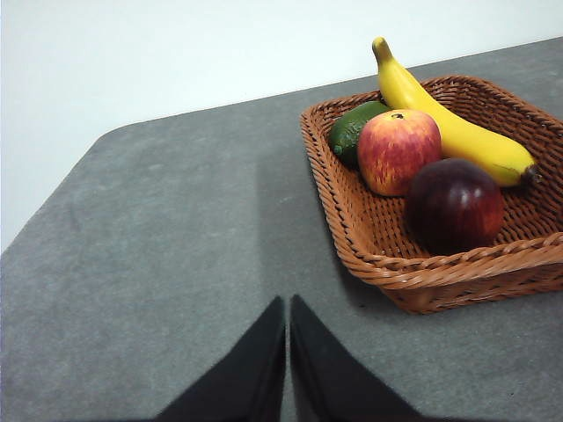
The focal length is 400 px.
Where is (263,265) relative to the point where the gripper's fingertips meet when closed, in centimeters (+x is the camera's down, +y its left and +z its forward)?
(1.4, 2.1, 19.9)

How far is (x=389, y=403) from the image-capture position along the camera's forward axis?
0.07 m

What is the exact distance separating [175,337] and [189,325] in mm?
12

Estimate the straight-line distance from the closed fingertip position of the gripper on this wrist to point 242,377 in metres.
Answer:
0.05

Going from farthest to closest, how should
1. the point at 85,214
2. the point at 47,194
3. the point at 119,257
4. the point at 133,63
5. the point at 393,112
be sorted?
1. the point at 47,194
2. the point at 133,63
3. the point at 85,214
4. the point at 119,257
5. the point at 393,112

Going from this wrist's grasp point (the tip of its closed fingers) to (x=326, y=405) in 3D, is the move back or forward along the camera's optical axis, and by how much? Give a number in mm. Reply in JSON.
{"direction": "back", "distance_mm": 54}

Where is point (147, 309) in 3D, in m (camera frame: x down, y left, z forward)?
(0.075, 0.107, 0.303)

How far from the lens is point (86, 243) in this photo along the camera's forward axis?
0.40m

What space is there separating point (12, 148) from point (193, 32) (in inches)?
14.91

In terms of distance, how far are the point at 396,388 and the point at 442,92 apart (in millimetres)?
331

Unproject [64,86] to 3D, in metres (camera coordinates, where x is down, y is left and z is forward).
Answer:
(-0.206, 0.369, 0.662)

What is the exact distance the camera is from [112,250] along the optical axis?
0.38 m

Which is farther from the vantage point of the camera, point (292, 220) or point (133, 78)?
point (133, 78)

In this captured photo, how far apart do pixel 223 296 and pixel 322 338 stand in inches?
8.55

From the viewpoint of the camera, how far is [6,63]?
0.63 m

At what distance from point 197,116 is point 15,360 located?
1.594 ft

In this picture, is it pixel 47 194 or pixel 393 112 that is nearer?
pixel 393 112

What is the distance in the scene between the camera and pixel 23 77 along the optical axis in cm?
64.7

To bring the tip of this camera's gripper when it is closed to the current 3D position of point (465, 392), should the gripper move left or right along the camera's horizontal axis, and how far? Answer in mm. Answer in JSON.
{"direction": "right", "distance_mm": 91}

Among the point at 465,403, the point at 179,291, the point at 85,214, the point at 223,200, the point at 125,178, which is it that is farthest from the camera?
the point at 125,178

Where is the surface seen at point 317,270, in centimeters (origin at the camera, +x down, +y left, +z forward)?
(4.5, -2.2, 30.7)

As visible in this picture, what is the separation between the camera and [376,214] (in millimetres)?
336

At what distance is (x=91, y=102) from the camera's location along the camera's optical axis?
0.68 metres

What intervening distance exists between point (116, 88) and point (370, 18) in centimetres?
43.8

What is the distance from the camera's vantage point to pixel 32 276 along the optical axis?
366 millimetres

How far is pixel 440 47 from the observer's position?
27.48 inches

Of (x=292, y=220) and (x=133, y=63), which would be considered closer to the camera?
(x=292, y=220)
